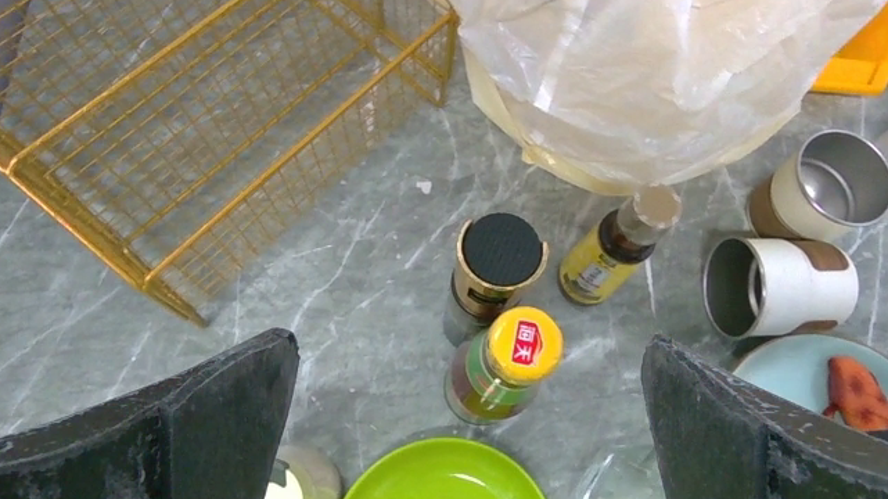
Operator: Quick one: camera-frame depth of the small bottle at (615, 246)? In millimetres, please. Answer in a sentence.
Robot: In camera coordinates, the small bottle at (615, 246) has a depth of 360 mm.
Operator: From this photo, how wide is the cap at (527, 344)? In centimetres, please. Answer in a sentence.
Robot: The physical width of the cap at (527, 344) comes out to 3.1 cm.
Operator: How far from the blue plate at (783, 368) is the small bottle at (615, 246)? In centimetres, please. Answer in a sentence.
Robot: The distance separating the small bottle at (615, 246) and the blue plate at (783, 368) is roughly 19.8 cm.
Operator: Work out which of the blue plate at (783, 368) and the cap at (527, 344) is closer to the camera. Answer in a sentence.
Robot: The blue plate at (783, 368) and the cap at (527, 344) differ in depth, and the closer of them is the cap.
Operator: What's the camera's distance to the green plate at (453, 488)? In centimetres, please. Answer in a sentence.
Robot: The green plate at (453, 488) sits 40.8 cm from the camera.
